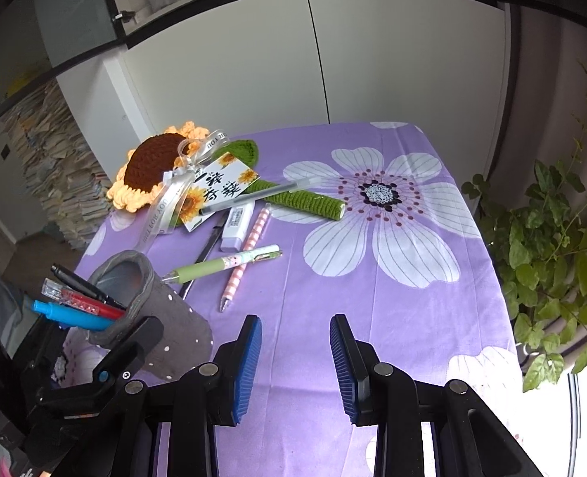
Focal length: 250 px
I want to know how far the point at (151, 281) is from the camera. Report lengths in cm.
13.6 cm
how far is it the point at (151, 281) to the point at (396, 68)
Report lengths in cm.
66.9 cm
Range to the point at (311, 227)? Report lengths in cm.
27.2 cm
depth of the point at (212, 75)
Report lengths in cm.
54.4 cm
For this image, determine the depth of the point at (357, 162). Report lengths in cm.
33.6 cm
Let me know the depth of the point at (396, 68). Report lengths in cm.
49.3 cm
